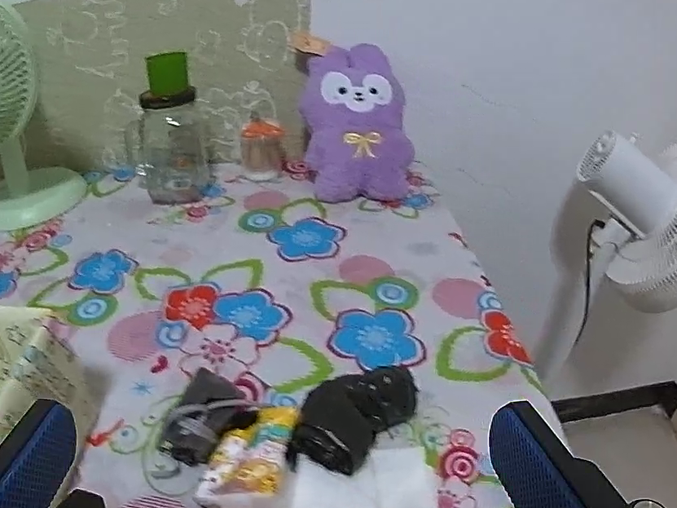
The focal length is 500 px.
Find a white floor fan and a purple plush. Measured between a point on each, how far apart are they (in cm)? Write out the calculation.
White floor fan: pixel (676, 223), depth ≈ 54.3 cm
Purple plush: pixel (350, 106), depth ≈ 59.4 cm
Offset across the image ≈ 48.9 cm
Depth offset = 59.4 - 54.3 = 5.1 cm
Total distance = sqrt(offset across the image^2 + depth offset^2) = sqrt(48.9^2 + 5.1^2) = 49.2 cm
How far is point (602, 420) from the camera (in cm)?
111.7
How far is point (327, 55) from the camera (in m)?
0.63
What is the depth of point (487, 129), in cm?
71.5
